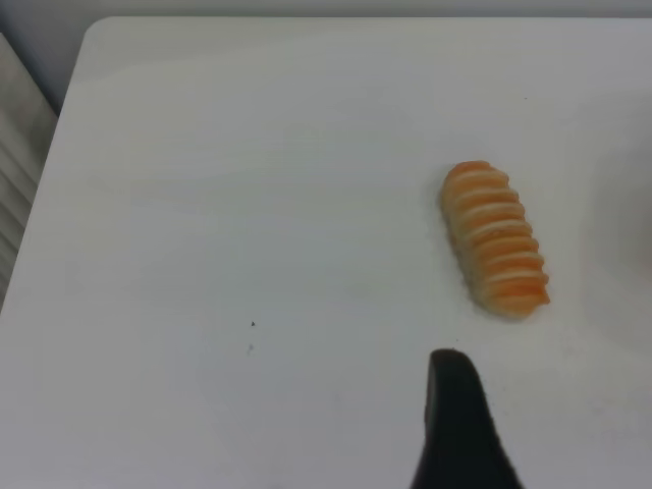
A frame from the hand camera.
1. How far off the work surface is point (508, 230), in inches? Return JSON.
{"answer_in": 1.5}
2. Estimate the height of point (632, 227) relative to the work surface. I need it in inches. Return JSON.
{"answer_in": 0.0}
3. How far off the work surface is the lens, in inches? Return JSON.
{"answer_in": 18.8}
